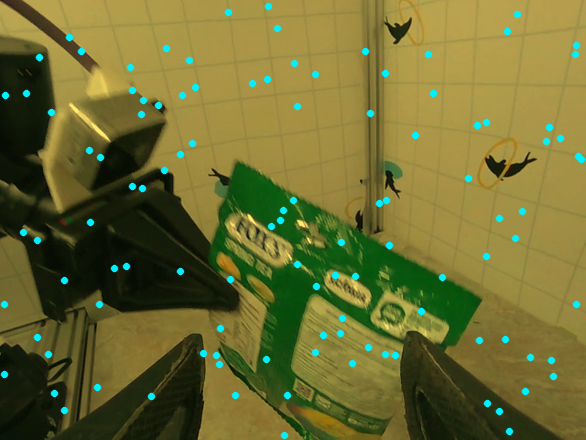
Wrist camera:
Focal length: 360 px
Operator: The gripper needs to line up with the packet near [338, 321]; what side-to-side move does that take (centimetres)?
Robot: right: 1.6 cm
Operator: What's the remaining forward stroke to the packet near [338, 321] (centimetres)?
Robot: roughly 5.8 cm
